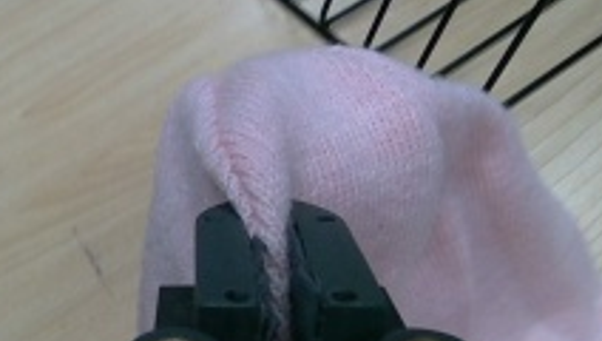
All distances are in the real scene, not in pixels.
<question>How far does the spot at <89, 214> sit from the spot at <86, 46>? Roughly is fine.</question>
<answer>I'd say 4 inches.</answer>
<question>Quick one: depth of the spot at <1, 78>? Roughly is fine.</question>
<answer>Depth: 13 inches.</answer>
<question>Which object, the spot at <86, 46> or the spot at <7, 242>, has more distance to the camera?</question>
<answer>The spot at <86, 46>, it's more distant.</answer>
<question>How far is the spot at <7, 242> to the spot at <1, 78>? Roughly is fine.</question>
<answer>approx 4 inches</answer>
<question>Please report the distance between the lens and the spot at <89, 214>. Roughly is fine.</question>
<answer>The depth is 11 inches.</answer>
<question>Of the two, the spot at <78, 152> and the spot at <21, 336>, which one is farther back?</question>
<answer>The spot at <78, 152> is farther.</answer>
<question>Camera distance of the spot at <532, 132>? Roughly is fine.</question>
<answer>It's roughly 11 inches from the lens.</answer>
